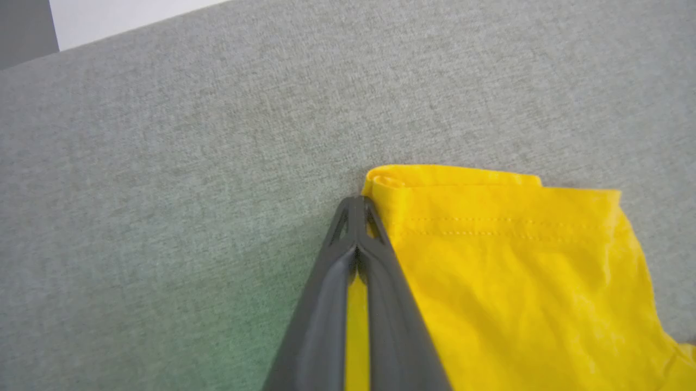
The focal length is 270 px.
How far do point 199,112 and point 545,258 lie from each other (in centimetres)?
15.6

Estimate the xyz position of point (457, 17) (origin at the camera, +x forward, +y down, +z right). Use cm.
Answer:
(11.6, -7.5, 4.9)

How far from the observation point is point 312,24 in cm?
11.4

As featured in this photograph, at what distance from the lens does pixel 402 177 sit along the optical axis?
0.110 metres

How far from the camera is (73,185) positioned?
0.102 metres

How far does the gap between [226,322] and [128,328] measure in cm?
3.9

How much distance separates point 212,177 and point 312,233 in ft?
0.147

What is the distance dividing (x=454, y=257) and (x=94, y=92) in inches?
6.45

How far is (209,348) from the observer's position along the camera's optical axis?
100 millimetres

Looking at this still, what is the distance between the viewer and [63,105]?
0.344 ft

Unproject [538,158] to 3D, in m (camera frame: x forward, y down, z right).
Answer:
(0.111, -0.012, 0.081)

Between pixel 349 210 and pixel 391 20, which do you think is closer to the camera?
pixel 349 210

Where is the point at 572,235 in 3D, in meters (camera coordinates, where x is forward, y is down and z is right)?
(0.113, 0.021, 0.098)

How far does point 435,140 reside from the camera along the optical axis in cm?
10.9

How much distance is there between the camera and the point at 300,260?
10.3 cm

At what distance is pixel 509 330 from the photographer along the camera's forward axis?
0.105 m

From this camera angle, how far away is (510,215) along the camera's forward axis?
0.372 feet

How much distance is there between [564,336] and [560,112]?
9.4cm

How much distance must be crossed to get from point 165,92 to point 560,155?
0.166 meters
